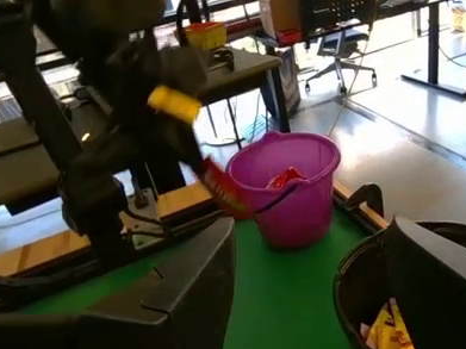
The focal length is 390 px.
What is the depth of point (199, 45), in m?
1.22
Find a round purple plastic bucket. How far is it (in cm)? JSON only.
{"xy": [293, 224], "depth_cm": 54.3}
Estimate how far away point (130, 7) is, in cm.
28.3
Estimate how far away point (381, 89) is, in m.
3.44
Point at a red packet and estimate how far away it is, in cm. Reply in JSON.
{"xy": [217, 180], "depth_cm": 45.5}
